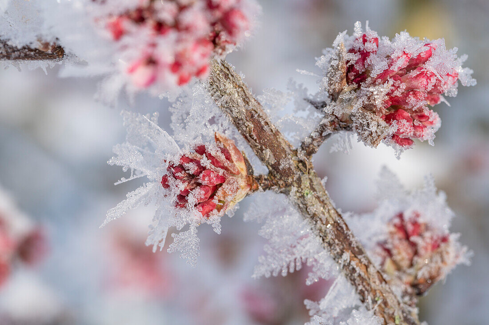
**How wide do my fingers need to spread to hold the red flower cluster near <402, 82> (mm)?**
~15 mm

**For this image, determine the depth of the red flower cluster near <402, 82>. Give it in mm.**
~58 mm

